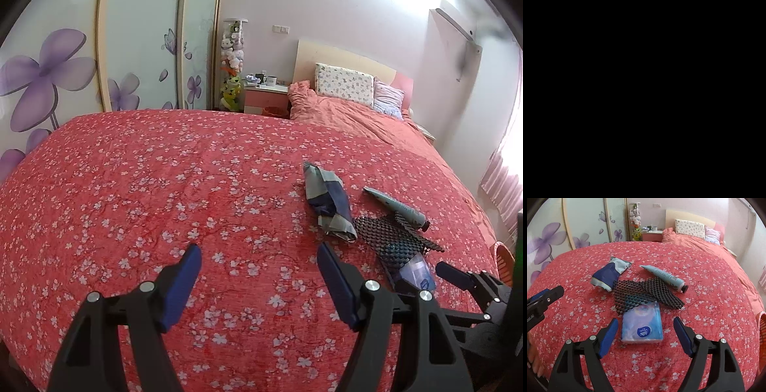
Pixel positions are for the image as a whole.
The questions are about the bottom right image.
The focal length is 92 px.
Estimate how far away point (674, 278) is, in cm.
16.5
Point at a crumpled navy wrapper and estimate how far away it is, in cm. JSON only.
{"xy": [608, 274], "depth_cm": 15.8}
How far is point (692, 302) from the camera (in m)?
0.157
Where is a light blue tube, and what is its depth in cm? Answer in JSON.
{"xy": [664, 276], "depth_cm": 17.3}
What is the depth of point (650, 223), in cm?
159.9
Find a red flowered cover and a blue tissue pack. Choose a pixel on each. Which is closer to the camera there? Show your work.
Red flowered cover: pixel (713, 290), depth: about 17.6 cm
Blue tissue pack: pixel (642, 322), depth: about 11.3 cm
Depths: 11.3 < 17.6
Closer to the camera: blue tissue pack
